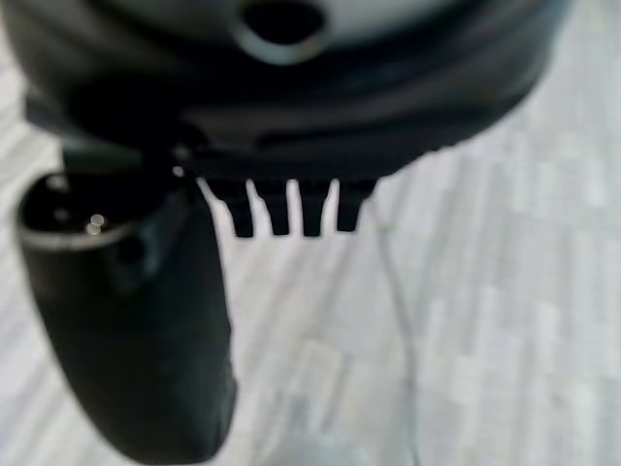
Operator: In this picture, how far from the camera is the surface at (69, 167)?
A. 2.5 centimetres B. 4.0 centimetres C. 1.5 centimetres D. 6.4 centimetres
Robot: D.
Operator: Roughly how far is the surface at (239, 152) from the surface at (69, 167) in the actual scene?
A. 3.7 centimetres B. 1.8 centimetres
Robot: A.
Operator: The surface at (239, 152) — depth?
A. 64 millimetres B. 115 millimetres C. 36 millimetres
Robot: A.
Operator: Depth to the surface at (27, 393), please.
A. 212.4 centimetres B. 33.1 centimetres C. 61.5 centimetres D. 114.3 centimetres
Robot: C.
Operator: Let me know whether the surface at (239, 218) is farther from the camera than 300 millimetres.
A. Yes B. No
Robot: B.
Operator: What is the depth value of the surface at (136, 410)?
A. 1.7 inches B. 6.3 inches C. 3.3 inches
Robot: C.
